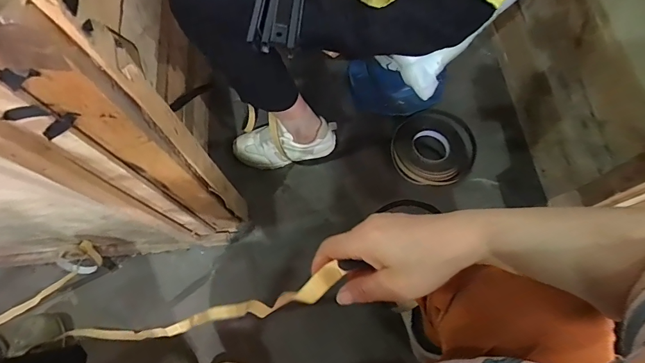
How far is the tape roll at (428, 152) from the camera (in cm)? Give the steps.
Edge pixels: (390, 147), (476, 147)
Physical span ≈ 19.0 cm
Span in the image = 476 − 390 = 86 px
Focal length ≈ 390 px
Distance = focal length × physical span / span in the image = 390 × 19.0 / 86 = 86.2 cm
